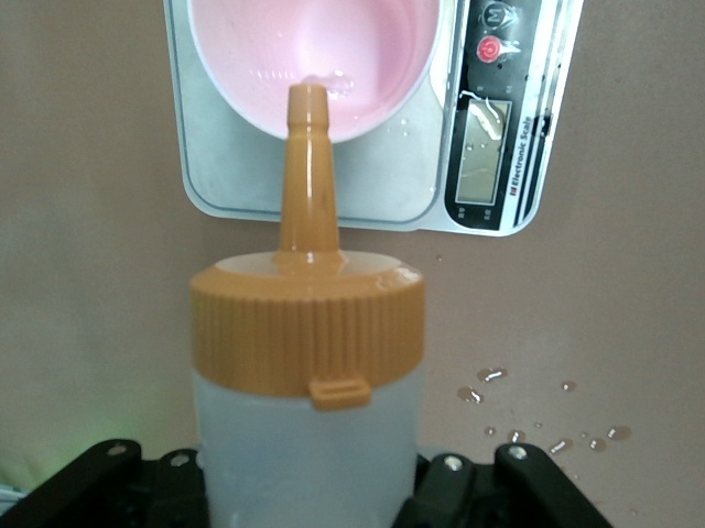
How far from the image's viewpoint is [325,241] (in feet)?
0.329

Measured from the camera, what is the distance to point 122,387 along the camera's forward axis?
1.179ft

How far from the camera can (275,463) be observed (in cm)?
8.1

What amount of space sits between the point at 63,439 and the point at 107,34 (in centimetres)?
35.7

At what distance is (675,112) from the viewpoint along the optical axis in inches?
8.83

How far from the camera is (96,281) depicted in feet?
1.053

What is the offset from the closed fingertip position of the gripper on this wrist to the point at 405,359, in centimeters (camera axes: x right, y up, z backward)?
(4.4, -0.2, -11.8)

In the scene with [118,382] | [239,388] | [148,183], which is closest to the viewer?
[239,388]

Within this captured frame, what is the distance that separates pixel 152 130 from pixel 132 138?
16mm

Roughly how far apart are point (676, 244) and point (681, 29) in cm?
11.6

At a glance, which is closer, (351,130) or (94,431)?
(351,130)

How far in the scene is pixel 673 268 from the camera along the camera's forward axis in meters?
0.255

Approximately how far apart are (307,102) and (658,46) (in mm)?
210

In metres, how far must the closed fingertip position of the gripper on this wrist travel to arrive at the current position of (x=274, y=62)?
0.142

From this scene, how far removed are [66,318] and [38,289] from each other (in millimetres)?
30

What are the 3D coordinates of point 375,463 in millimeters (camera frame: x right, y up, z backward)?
(4, -42, -90)

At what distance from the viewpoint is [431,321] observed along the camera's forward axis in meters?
0.292

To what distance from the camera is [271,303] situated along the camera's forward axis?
0.071 m

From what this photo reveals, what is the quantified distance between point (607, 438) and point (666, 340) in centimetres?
8.7

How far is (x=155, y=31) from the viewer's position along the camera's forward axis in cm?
24.7

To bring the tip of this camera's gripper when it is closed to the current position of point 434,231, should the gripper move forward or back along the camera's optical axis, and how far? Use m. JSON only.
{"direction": "forward", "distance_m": 0.105}

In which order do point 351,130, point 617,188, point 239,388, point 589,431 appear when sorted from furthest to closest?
point 589,431 → point 617,188 → point 351,130 → point 239,388

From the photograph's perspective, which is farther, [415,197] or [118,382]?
[118,382]

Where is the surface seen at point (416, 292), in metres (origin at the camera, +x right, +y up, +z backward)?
(0.039, -0.017, -0.270)

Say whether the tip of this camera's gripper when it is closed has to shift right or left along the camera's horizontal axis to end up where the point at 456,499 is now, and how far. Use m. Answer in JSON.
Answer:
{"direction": "right", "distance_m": 0.034}

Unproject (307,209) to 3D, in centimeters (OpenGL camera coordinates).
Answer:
(-1.1, 1.3, -10.1)

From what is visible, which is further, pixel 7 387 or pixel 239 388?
pixel 7 387
